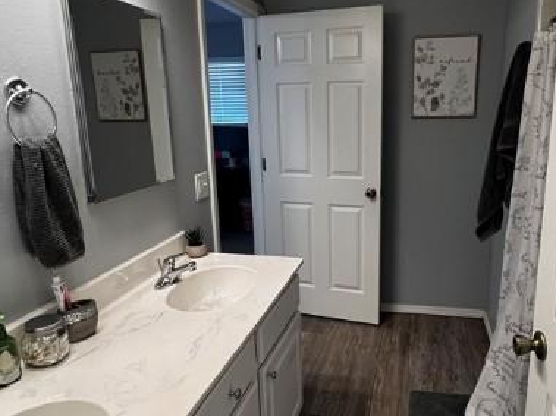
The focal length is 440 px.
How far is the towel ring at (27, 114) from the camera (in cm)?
115.9
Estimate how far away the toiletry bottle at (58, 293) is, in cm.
124.0
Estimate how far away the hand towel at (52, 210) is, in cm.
120.6
